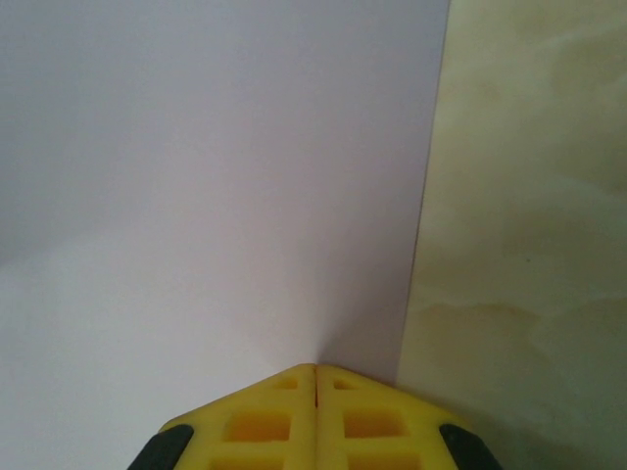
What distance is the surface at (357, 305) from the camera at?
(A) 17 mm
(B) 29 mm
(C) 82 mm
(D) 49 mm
C
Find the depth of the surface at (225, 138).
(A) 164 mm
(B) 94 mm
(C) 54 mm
B
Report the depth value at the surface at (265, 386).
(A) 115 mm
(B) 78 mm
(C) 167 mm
B
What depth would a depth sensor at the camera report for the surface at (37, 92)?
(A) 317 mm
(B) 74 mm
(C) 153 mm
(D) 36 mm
C
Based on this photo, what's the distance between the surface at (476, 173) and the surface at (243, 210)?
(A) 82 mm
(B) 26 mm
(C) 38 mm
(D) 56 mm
D
